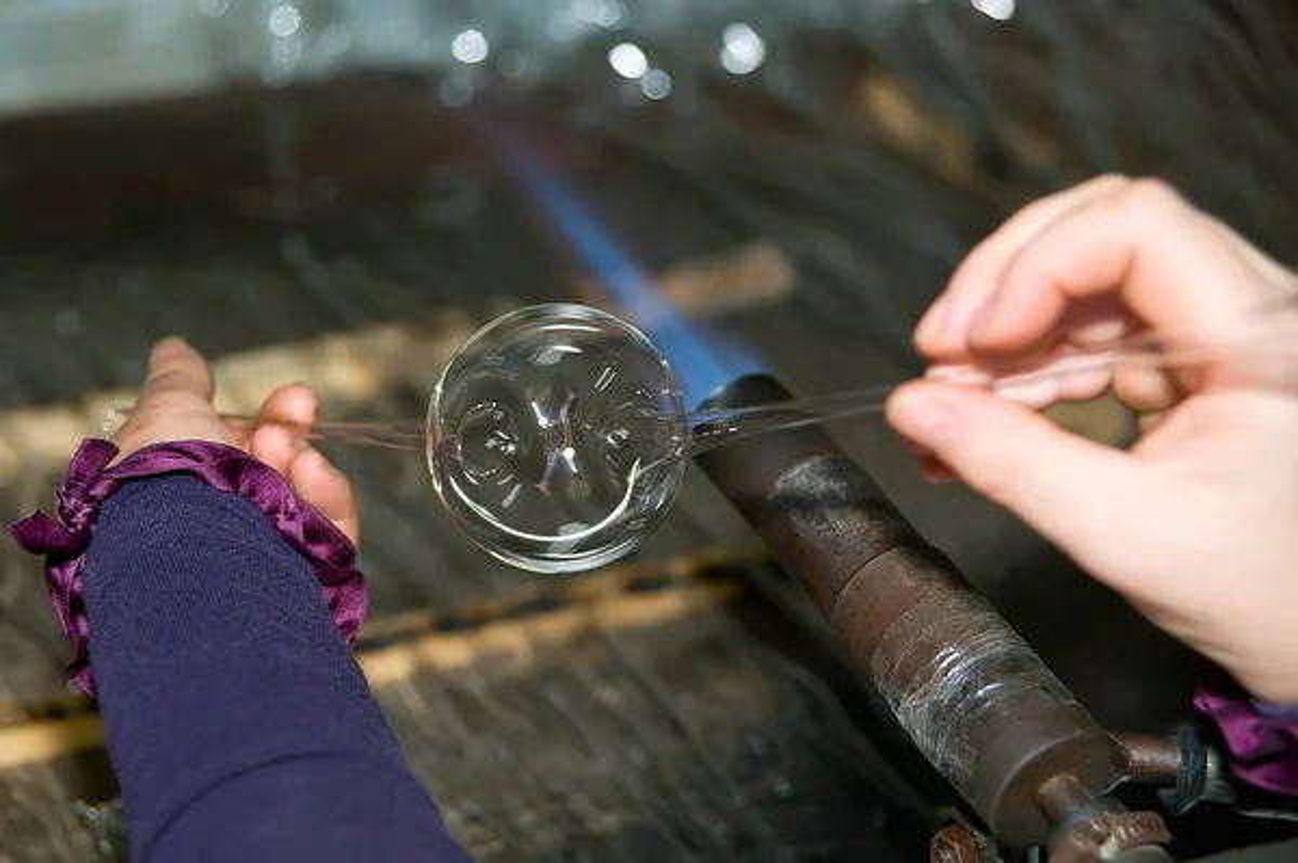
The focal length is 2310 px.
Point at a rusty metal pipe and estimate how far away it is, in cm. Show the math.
Pixel: (914, 623)
Edge pixels: (714, 394), (1056, 822)
Span in pixels = √((1056 - 714)² + (822 - 394)²) = 548 px
True span ≈ 13.3 cm
Distance = focal length · true span / span in pixels = 2310 · 13.3 / 548 = 56.1 cm
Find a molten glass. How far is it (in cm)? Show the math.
Pixel: (557, 437)
Edge pixels: (554, 572), (559, 306)
Span in pixels = √((559 - 554)² + (572 - 306)²) = 266 px
True span ≈ 7.1 cm
Distance = focal length · true span / span in pixels = 2310 · 7.1 / 266 = 61.7 cm
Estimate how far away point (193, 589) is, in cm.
55.7
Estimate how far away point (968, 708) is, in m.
0.542
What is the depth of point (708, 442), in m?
0.610
